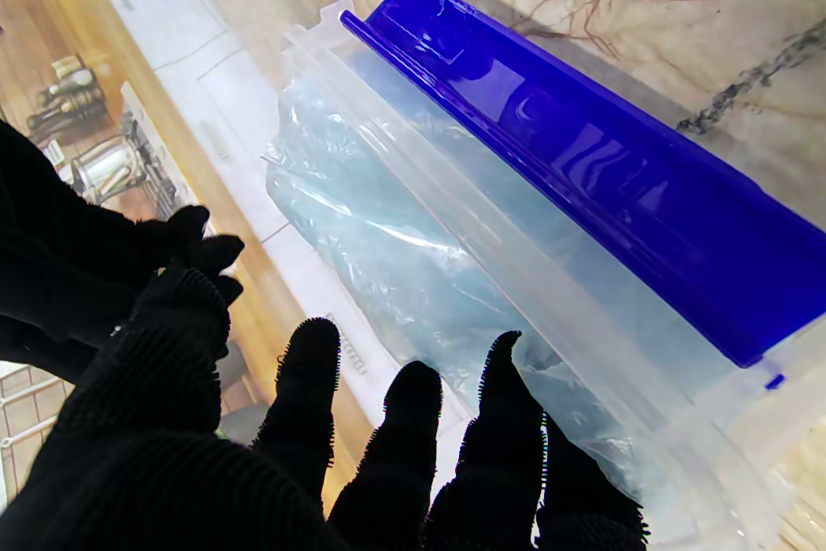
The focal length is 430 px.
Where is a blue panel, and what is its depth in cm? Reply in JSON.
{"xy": [608, 180], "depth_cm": 10.2}
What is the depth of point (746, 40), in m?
0.091
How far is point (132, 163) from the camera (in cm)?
58.1
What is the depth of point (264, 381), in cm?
44.9
